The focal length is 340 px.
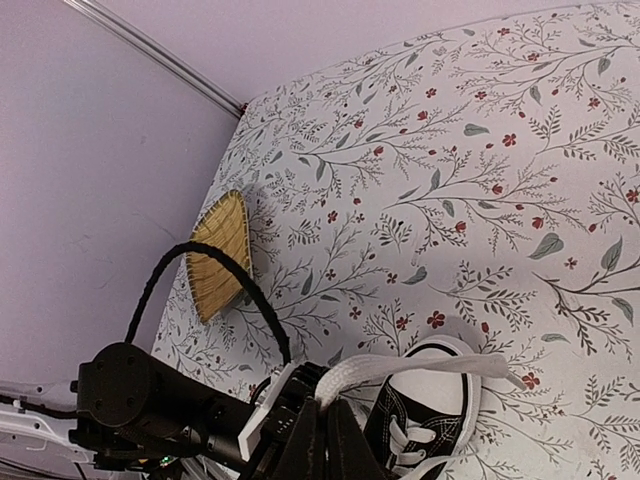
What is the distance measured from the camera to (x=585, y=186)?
0.793 feet

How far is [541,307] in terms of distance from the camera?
23.7 cm

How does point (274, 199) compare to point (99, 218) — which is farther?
point (99, 218)

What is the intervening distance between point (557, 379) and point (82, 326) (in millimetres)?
797

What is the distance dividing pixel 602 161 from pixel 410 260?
219mm

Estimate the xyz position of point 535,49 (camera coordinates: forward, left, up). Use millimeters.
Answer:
(320, -266, 234)

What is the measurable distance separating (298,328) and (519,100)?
37.2 cm

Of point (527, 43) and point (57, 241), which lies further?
point (57, 241)

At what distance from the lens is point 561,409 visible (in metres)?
0.193

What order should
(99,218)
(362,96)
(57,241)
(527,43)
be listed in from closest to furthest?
1. (527,43)
2. (362,96)
3. (57,241)
4. (99,218)

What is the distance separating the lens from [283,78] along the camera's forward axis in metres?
0.685

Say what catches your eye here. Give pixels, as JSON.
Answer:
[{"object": "lace", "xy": [401, 367]}]

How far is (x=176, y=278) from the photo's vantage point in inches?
26.27

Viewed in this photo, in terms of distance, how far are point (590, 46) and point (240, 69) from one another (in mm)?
663

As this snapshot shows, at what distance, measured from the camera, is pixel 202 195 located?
793mm

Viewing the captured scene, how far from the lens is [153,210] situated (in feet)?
2.318

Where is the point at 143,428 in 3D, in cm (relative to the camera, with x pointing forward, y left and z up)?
(16.7, 10.9, -11.7)

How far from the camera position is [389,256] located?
0.358 metres
